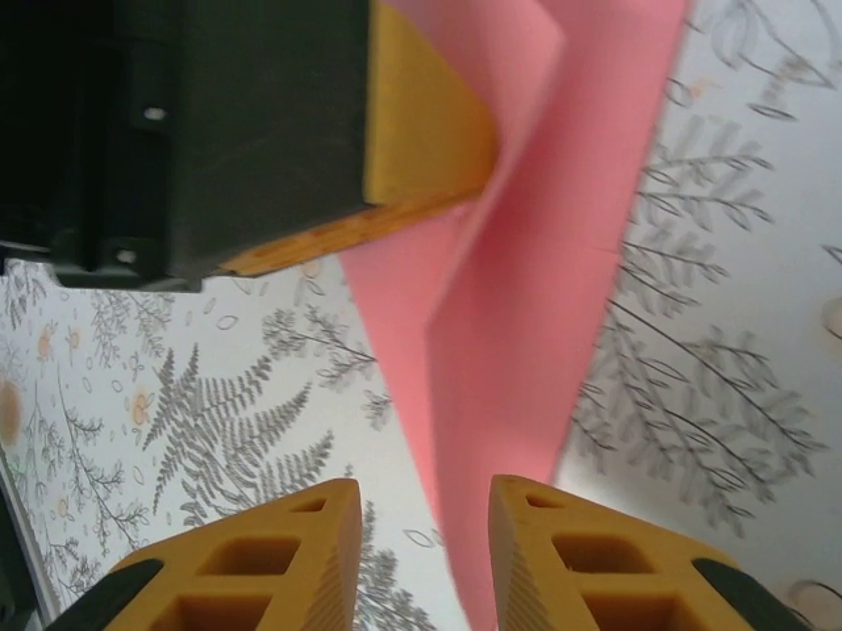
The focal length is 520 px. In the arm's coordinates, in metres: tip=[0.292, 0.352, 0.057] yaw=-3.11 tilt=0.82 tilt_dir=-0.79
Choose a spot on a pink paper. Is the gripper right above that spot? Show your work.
Pink paper: pixel (480, 301)
Where the gripper would land: (523, 468)
Gap right in the picture: about -0.010 m
Gap up in the picture: about 0.041 m
Picture right, in the arm's axes = (cos(yaw), sin(yaw)) = (cos(-3.11), sin(-3.11)) = (-1.000, -0.032)
Picture up, in the arm's axes = (-sin(yaw), cos(yaw)) = (0.032, -1.000)
Move = gap right * picture right + gap up * picture up = -0.010 * (-1.000, -0.032) + 0.041 * (0.032, -1.000) = (0.011, -0.041) m
Goal = tip + move = (0.292, 0.352) + (0.011, -0.041) = (0.303, 0.311) m
Length of the move = sqrt(0.011^2 + (-0.041)^2) = 0.042 m
Lined up (within 0.02 m)? 0.042 >= 0.02, so no
